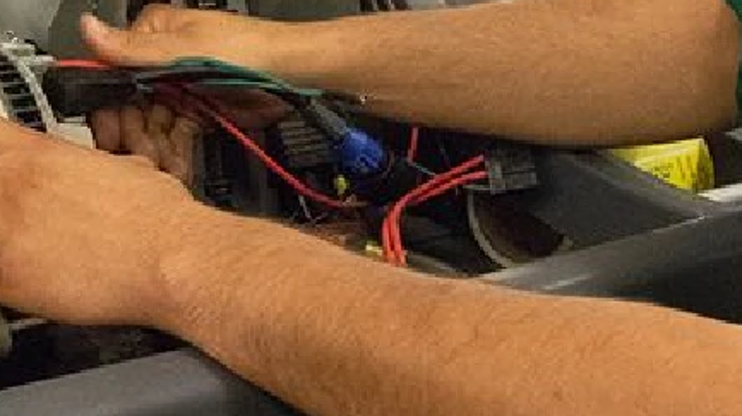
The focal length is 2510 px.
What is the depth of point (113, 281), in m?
1.249
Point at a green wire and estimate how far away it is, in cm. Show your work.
Position in the image: (223, 76)
Endpoints: (139, 71), (321, 91)
Apparent size = √((321 - 139)² + (91 - 71)²) = 183 px
Actual size ≈ 10.2 cm
Distance = focal length × actual size / apparent size = 2510 × 10.2 / 183 = 139.9 cm
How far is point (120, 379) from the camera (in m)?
1.184
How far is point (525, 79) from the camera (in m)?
1.513
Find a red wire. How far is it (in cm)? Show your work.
Position in the image: (254, 148)
Endpoints: (165, 84), (353, 209)
Apparent size = √((353 - 165)² + (209 - 84)²) = 226 px
Actual size ≈ 13.3 cm
Distance = focal length × actual size / apparent size = 2510 × 13.3 / 226 = 147.7 cm
